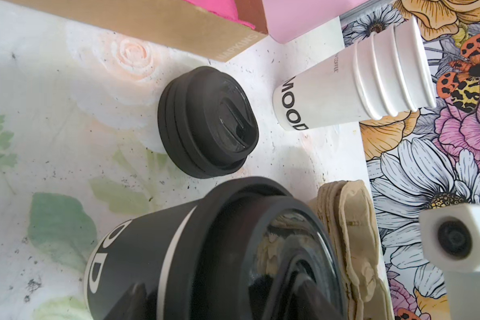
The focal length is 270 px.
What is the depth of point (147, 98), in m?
0.213
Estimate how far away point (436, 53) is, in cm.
61.7
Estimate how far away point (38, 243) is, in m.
0.145
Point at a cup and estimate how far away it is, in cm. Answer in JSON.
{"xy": [370, 82], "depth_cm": 26.9}
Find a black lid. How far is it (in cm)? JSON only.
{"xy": [206, 121], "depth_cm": 19.8}
